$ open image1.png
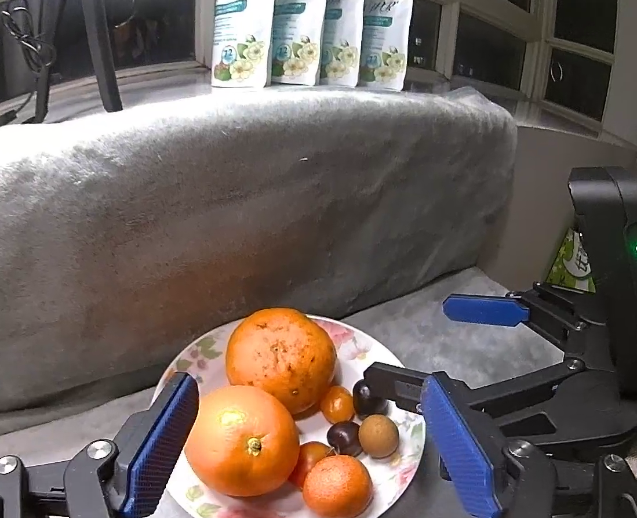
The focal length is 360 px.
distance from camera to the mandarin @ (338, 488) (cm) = 14.6
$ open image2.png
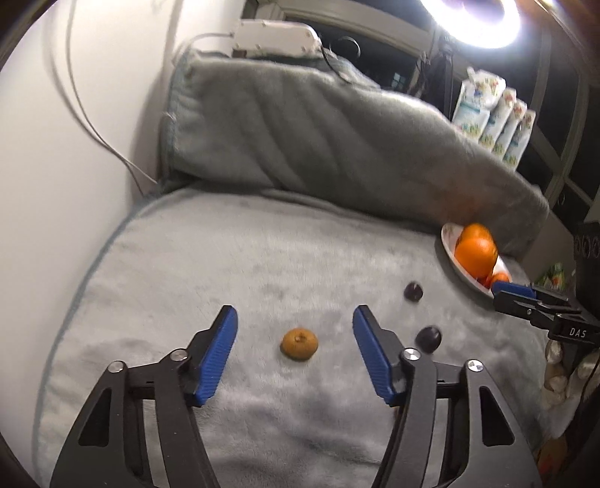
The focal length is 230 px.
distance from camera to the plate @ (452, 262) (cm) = 28.9
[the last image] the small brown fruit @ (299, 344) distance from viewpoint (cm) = 16.4
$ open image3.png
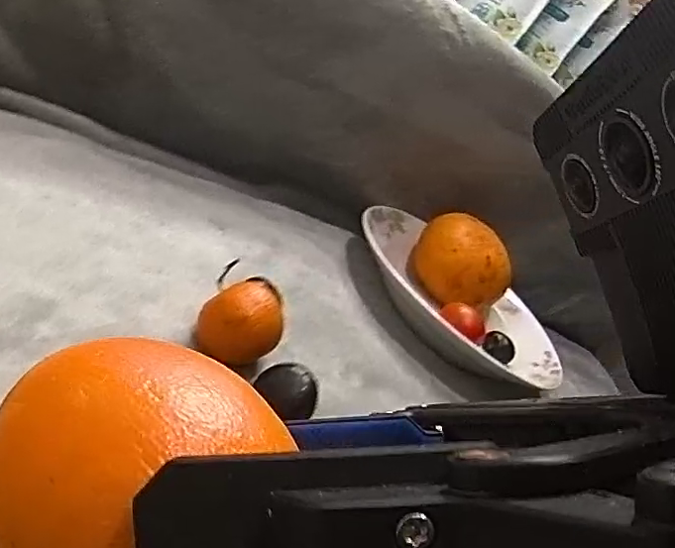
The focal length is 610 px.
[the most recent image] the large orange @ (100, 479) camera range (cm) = 8.7
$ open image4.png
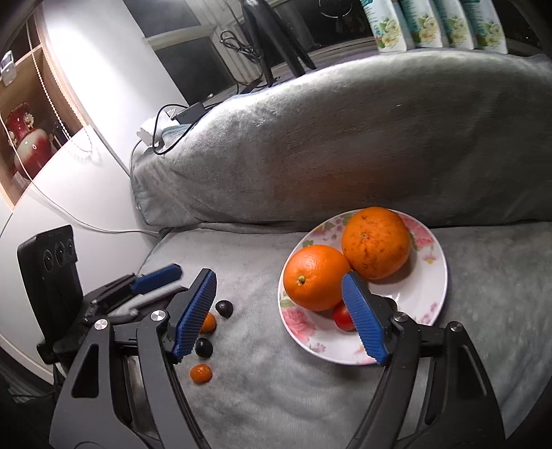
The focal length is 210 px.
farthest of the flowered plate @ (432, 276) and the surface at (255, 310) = surface at (255, 310)
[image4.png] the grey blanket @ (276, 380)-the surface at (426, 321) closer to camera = surface at (426, 321)
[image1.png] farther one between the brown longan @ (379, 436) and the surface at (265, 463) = brown longan @ (379, 436)
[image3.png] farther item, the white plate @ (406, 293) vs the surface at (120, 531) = white plate @ (406, 293)
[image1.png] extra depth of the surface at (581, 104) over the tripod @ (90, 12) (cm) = 113.2
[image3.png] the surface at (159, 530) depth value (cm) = 7.9
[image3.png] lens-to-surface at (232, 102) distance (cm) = 37.7
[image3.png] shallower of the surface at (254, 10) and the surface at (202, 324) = surface at (202, 324)
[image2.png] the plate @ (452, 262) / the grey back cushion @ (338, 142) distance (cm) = 24.1
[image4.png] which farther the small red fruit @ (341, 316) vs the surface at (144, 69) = surface at (144, 69)
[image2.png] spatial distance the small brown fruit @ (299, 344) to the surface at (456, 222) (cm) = 37.0
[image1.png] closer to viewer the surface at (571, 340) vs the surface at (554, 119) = surface at (571, 340)
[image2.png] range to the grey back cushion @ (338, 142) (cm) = 27.2
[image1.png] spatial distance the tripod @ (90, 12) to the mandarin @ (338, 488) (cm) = 36.1
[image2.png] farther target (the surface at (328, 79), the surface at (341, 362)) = surface at (328, 79)
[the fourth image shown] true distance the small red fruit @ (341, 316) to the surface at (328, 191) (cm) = 13.5
